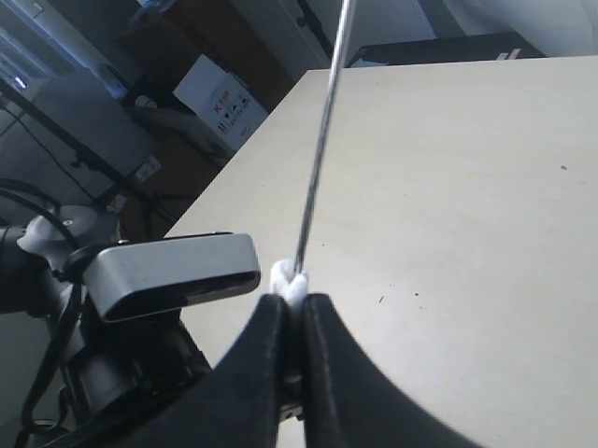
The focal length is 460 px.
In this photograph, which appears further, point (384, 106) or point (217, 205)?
point (217, 205)

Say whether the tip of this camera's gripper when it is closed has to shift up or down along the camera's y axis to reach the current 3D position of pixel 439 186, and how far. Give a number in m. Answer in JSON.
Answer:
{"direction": "up", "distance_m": 0.055}

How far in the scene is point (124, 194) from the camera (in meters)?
1.834

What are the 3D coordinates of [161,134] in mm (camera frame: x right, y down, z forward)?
(-605, -309, 2051)

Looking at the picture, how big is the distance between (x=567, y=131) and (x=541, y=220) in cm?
13.0

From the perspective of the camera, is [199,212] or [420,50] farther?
[420,50]

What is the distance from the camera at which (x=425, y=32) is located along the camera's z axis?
4.173 feet

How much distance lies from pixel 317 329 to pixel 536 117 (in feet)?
1.894

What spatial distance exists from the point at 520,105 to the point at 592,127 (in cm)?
10.4

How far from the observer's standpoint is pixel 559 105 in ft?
1.859

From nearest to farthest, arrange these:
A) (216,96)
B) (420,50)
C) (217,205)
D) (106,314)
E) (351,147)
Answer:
(106,314), (351,147), (217,205), (420,50), (216,96)

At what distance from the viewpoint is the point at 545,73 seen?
0.617 m

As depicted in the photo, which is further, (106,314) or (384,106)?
(384,106)

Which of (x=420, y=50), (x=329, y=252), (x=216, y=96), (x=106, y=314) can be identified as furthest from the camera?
(x=216, y=96)

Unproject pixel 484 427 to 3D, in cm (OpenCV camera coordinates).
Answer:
(15.5, 18.4, 38.5)

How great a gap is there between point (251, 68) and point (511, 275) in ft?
5.678

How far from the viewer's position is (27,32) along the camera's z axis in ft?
8.699

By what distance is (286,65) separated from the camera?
6.874 ft

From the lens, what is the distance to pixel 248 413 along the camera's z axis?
2.62 inches

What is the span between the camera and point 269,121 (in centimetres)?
102.1

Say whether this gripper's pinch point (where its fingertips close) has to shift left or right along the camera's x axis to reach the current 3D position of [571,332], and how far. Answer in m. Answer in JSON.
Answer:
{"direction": "right", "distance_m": 0.232}

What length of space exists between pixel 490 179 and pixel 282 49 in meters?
1.622

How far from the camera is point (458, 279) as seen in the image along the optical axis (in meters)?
0.488

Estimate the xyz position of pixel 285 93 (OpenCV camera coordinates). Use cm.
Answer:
(-5.5, -50.4, 209.8)

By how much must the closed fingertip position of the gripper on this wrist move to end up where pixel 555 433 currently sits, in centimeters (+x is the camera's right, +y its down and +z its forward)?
(19.7, 14.3, 23.3)

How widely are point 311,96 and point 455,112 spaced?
0.379 metres

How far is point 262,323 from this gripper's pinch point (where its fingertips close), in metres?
0.024
